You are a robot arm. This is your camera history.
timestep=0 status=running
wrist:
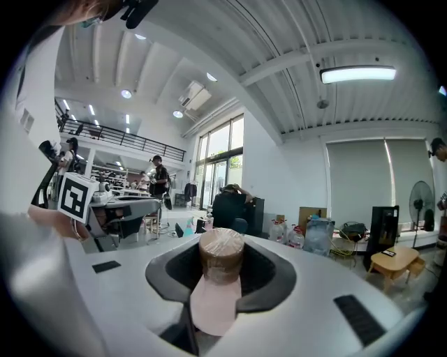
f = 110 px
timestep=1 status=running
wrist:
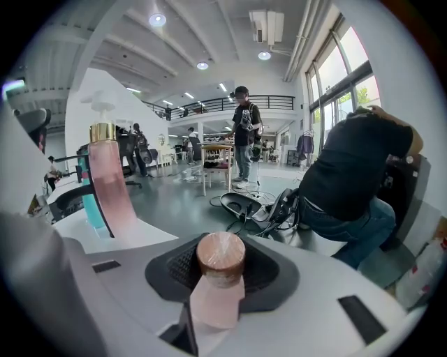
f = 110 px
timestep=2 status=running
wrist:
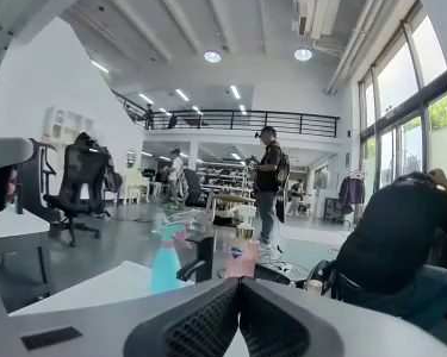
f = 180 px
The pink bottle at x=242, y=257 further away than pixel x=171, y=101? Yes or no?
No

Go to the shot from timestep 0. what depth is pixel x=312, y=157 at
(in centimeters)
217

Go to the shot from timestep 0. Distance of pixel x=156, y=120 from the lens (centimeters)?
561

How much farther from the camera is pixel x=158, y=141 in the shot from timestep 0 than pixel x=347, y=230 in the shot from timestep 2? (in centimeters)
212

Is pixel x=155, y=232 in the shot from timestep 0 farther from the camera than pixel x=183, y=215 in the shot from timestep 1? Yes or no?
Yes

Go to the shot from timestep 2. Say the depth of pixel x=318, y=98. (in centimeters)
611

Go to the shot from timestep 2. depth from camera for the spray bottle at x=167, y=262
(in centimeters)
44

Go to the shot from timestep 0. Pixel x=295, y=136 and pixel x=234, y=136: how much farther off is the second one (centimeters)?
219

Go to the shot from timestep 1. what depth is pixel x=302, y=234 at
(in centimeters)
77

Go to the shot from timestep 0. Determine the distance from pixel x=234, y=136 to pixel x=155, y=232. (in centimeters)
464

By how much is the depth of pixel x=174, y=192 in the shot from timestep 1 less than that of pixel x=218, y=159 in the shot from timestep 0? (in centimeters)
339

